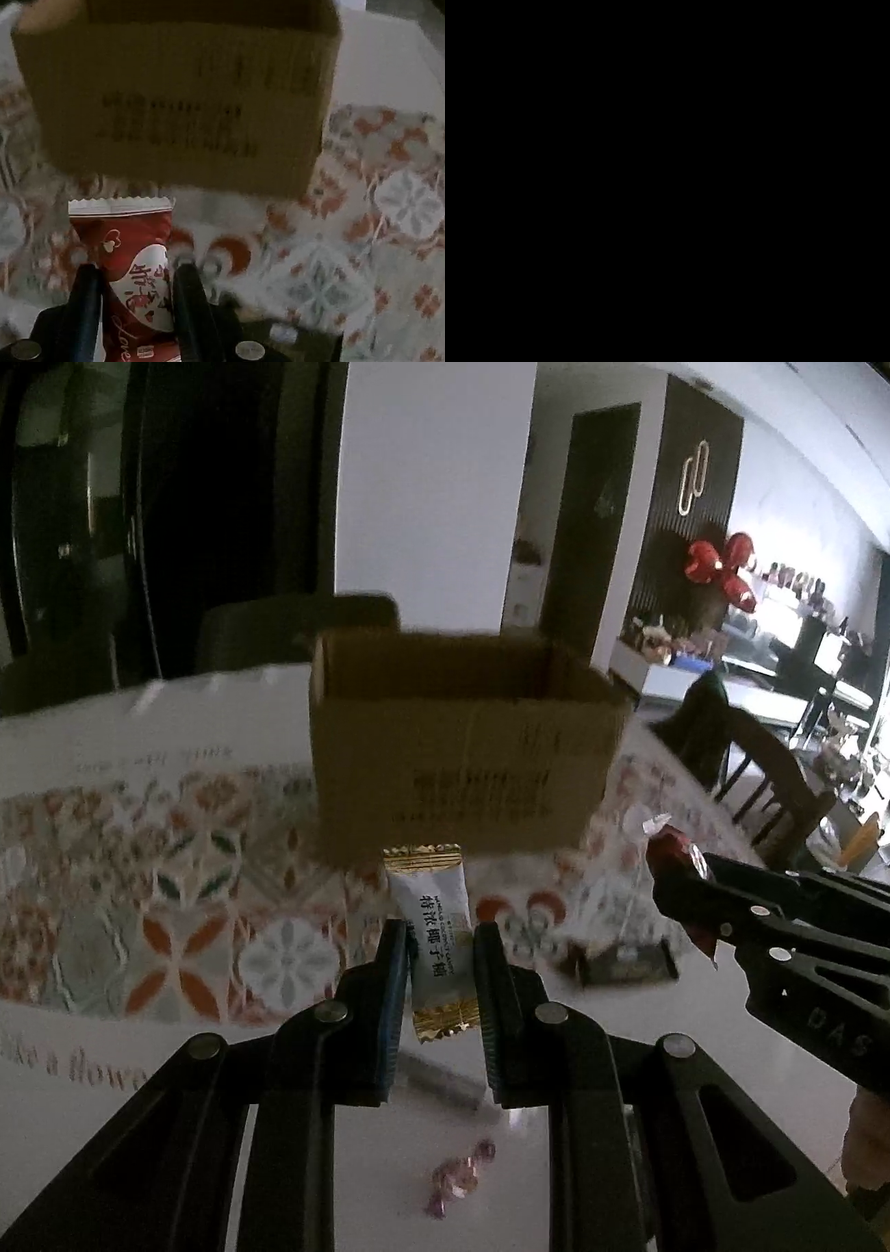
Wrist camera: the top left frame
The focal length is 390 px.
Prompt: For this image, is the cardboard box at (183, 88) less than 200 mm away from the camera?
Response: No.

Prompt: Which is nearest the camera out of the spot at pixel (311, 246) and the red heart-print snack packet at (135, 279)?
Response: The red heart-print snack packet at (135, 279).

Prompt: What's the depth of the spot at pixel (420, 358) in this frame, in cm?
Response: About 23.3 cm.

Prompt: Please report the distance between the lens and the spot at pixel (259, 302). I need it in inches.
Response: About 10.4 in.

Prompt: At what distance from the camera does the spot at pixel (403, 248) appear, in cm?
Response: About 29.6 cm.

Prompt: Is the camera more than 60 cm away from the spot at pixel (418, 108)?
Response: No.

